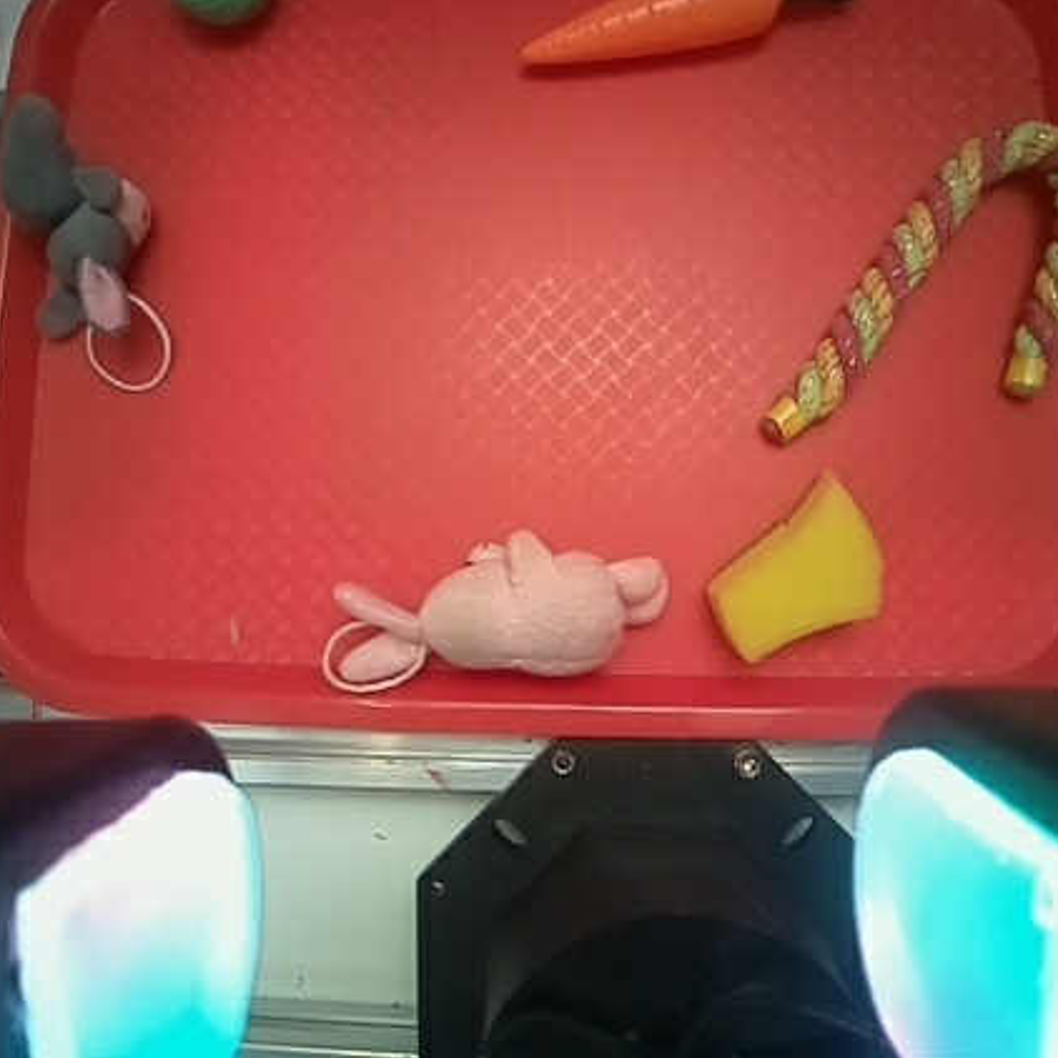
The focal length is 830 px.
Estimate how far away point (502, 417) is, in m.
0.313
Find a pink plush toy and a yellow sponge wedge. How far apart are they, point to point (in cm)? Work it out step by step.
Pink plush toy: at (520, 610), depth ≈ 27.5 cm
Yellow sponge wedge: at (798, 580), depth ≈ 28.7 cm
Difference across the image ≈ 9.7 cm
Depth difference = 28.7 - 27.5 = 1.2 cm
Total distance = √(difference across the image² + depth difference²) = √(9.7² + 1.2²) = 9.8 cm
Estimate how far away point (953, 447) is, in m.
0.309
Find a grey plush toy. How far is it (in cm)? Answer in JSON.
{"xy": [78, 221], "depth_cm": 29.8}
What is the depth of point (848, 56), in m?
0.324
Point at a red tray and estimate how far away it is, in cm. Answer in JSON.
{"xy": [520, 282], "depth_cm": 31.8}
